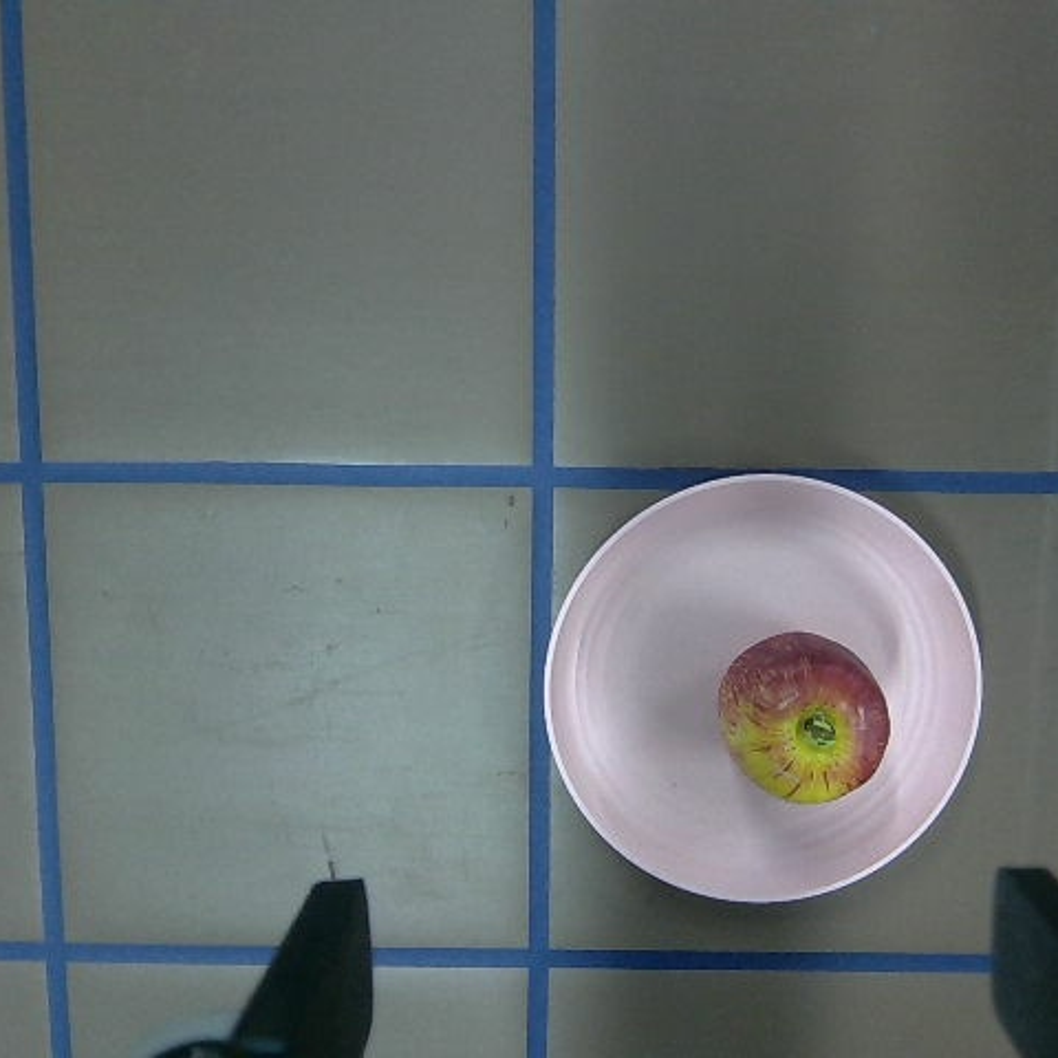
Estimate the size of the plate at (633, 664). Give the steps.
Actual span ~ 19.9 cm
Opposite edges: (545, 688), (981, 688)
Span in pixels = 981 - 545 = 436 px
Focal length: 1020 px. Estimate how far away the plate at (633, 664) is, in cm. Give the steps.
Distance = focal length * actual span / span in pixels = 1020 * 19.9 / 436 = 46.6 cm
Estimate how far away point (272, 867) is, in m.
0.501
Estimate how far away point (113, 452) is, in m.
0.478
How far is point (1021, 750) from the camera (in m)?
0.495
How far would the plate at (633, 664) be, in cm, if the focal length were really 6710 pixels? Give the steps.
Distance = focal length * actual span / span in pixels = 6710 * 19.9 / 436 = 306.3 cm
